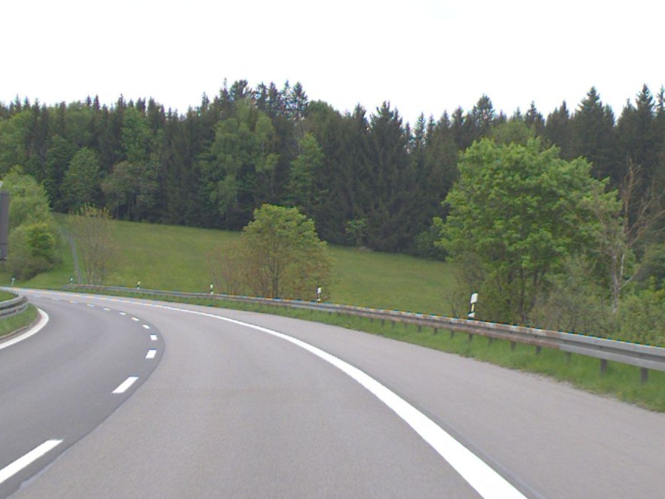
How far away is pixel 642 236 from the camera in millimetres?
79692

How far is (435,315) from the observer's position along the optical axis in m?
73.2

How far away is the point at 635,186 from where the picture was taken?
79373 millimetres

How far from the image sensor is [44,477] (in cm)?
2054

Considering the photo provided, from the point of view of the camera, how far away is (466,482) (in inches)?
797
